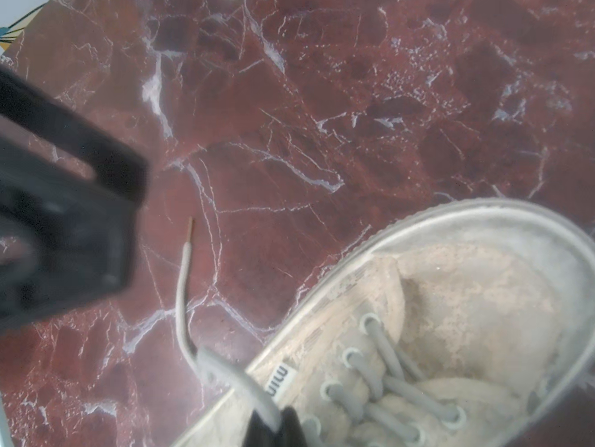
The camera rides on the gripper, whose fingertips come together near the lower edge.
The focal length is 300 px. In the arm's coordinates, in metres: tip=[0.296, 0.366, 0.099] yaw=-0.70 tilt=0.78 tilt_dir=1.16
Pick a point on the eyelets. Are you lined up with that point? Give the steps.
Eyelets: pixel (352, 357)
Going straight down, the gripper lands at: (291, 404)
Gap right in the picture ≈ 0.025 m
Gap up in the picture ≈ 0.017 m
Picture right, in the arm's axes = (cos(yaw), sin(yaw)) = (cos(-0.70), sin(-0.70)) = (0.765, -0.644)
Picture up, in the arm's axes = (-sin(yaw), cos(yaw)) = (0.644, 0.765)
Move = gap right × picture right + gap up × picture up = 0.025 × (0.765, -0.644) + 0.017 × (0.644, 0.765) = (0.030, -0.003) m
Goal = tip + move = (0.296, 0.366) + (0.030, -0.003) = (0.326, 0.363) m
Distance to move = √(0.030² + (-0.003)²) = 0.030 m
Lined up (within 0.02 m)? 0.030 ≥ 0.02, so no
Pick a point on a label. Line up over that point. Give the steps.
Label: pixel (282, 380)
Going straight down, the gripper lands at: (291, 404)
Gap right in the picture ≈ -0.004 m
Gap up in the picture ≈ 0.008 m
Picture right, in the arm's axes = (cos(yaw), sin(yaw)) = (cos(-0.70), sin(-0.70)) = (0.765, -0.644)
Picture up, in the arm's axes = (-sin(yaw), cos(yaw)) = (0.644, 0.765)
Move = gap right × picture right + gap up × picture up = -0.004 × (0.765, -0.644) + 0.008 × (0.644, 0.765) = (0.002, 0.009) m
Goal = tip + move = (0.296, 0.366) + (0.002, 0.009) = (0.298, 0.375) m
Distance to move = √(0.002² + 0.009²) = 0.009 m
Lined up before the move (within 0.02 m)? 0.009 < 0.02, so yes
